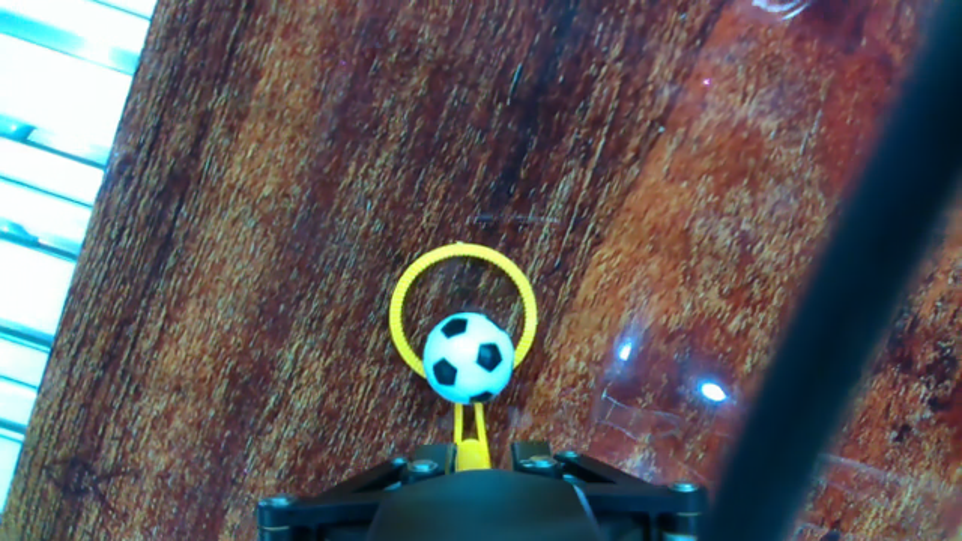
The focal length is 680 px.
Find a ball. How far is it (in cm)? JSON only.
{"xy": [469, 347], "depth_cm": 24.8}
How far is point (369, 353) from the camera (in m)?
0.282
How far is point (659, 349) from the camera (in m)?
0.283
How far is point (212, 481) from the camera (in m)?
0.284
